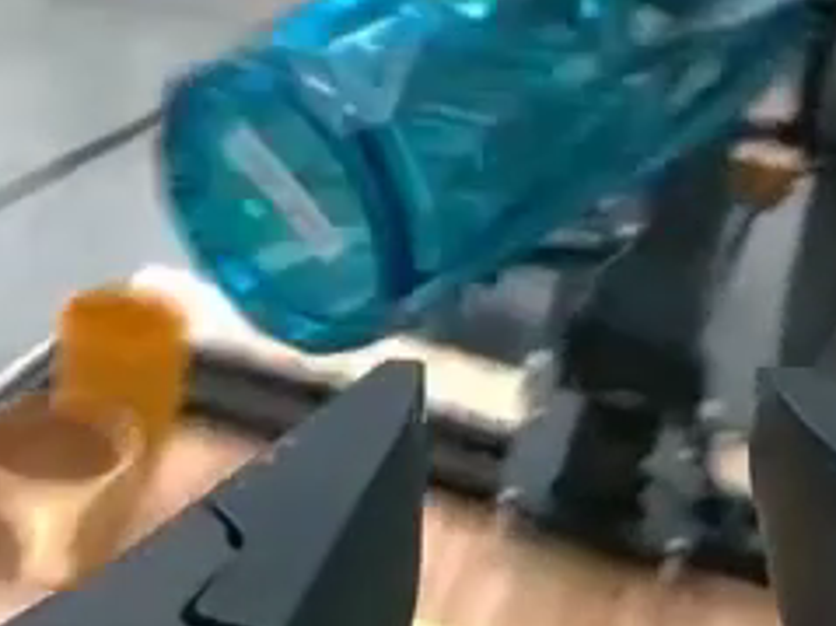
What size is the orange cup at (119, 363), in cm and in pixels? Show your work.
True size ≈ 7.6 cm
Edge pixels: (53, 353), (187, 374)
Size in pixels = √((187 − 53)² + (374 − 353)²) = 136 px
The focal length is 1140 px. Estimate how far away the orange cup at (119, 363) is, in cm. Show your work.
Depth = focal length × true size ÷ size in pixels = 1140 × 7.6 ÷ 136 = 63.7 cm
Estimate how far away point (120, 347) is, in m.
0.644
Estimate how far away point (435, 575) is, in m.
0.661
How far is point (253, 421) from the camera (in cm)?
76.2
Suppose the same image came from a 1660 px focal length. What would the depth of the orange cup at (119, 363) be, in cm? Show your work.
Depth = focal length × true size ÷ size in pixels = 1660 × 7.6 ÷ 136 = 92.8 cm
